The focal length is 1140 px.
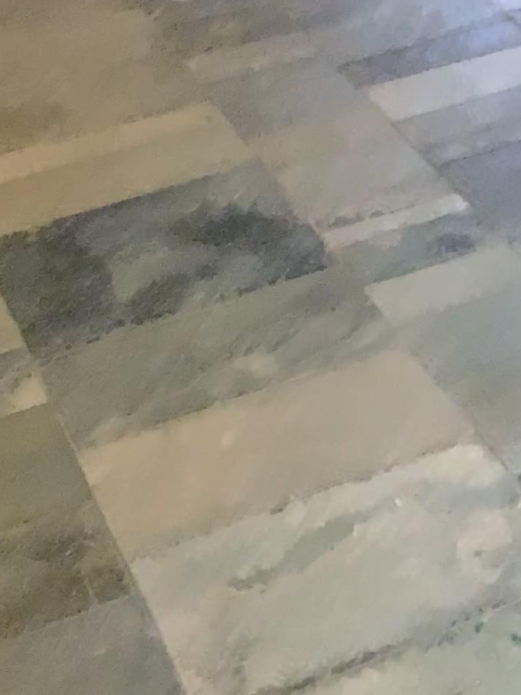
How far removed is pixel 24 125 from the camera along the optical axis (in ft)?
7.91

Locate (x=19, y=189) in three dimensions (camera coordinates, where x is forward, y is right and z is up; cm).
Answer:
(226, -48, 31)

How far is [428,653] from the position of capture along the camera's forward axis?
1.55m

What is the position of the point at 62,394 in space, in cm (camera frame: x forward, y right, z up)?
(187, -33, -8)

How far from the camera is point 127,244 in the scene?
2.14 meters

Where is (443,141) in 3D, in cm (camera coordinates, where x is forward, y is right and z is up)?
(240, 38, 42)

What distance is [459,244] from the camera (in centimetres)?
217

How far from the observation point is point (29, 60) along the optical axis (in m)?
2.59

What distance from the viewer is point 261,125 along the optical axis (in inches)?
95.5

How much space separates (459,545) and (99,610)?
0.53 m

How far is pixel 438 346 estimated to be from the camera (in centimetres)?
197

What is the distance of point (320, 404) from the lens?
186 centimetres

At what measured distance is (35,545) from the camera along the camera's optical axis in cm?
166
